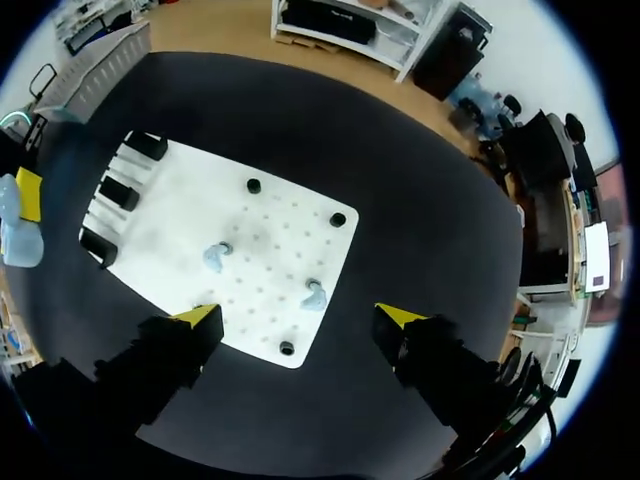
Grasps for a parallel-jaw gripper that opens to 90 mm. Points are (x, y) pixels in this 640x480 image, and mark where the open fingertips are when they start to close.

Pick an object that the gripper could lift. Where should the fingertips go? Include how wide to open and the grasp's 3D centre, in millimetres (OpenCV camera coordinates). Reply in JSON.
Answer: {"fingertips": [[293, 285], [329, 307]], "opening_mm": 36, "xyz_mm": [4, 53, 171]}

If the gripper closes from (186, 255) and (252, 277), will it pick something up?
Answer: Yes

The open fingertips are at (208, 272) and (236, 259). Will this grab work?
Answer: Yes

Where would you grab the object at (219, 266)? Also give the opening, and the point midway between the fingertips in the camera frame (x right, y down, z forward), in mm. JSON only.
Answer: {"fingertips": [[200, 258], [238, 252]], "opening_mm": 34, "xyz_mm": [-72, 18, 165]}

